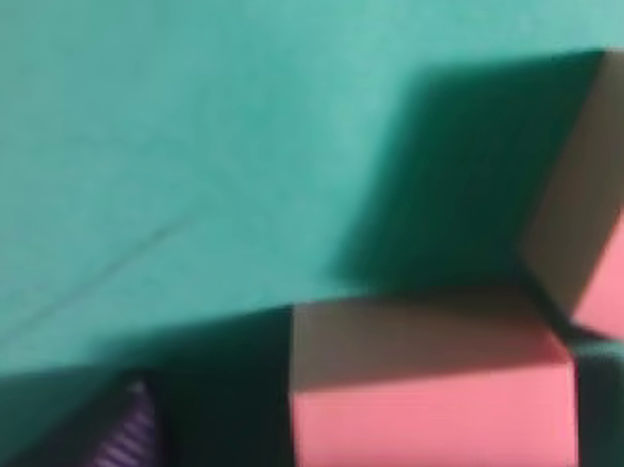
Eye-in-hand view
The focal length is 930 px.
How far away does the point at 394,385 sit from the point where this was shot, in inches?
Looks like 3.9 inches.
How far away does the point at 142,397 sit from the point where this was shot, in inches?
Looks like 4.4 inches.
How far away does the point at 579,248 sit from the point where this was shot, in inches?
Looks like 4.0 inches.
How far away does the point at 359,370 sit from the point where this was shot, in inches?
Looks like 4.1 inches.
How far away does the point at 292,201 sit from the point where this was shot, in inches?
Looks like 4.9 inches.
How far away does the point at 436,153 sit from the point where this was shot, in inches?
Looks like 4.8 inches.
